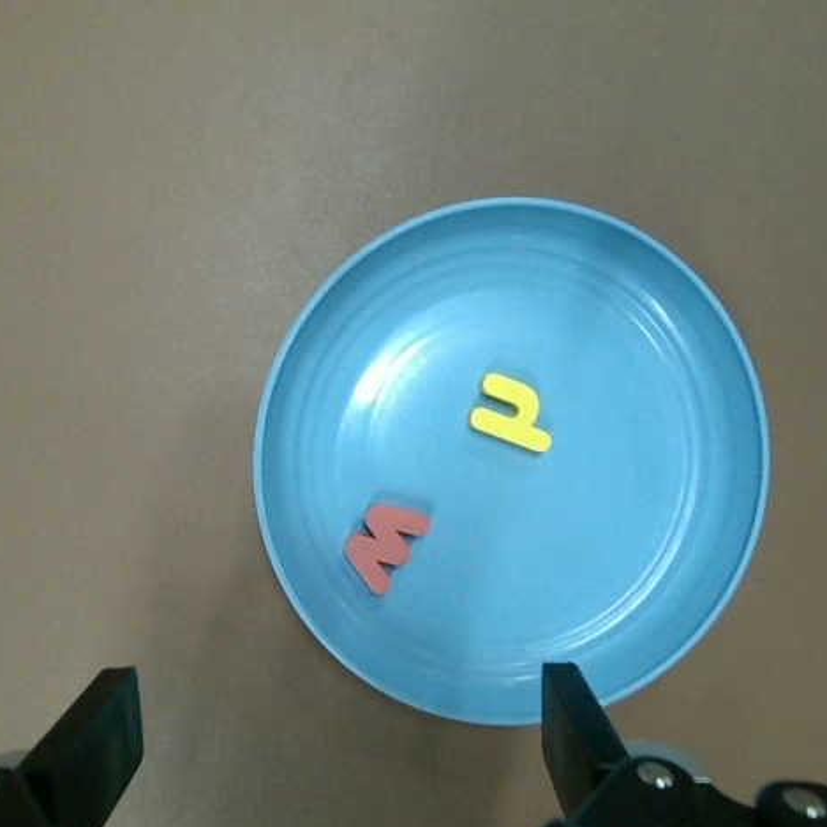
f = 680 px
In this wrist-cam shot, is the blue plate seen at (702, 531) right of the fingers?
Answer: Yes.
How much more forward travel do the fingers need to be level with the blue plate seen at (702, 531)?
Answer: Roughly 4.3 inches ahead of the tips.
